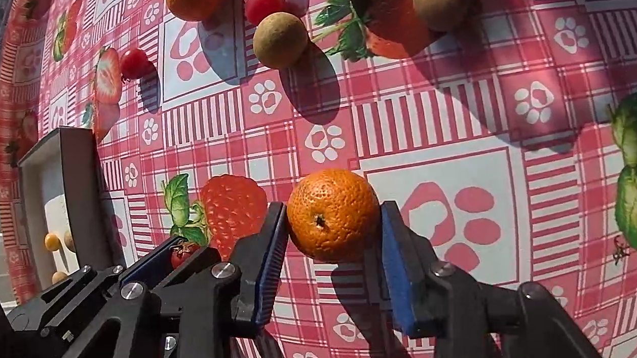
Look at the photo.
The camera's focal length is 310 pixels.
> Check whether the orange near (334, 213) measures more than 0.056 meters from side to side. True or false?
false
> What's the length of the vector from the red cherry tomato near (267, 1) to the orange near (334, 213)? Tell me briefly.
It comes to 0.106 meters.
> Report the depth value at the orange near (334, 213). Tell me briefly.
0.106 meters.
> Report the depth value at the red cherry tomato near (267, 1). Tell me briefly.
Approximately 0.144 meters.
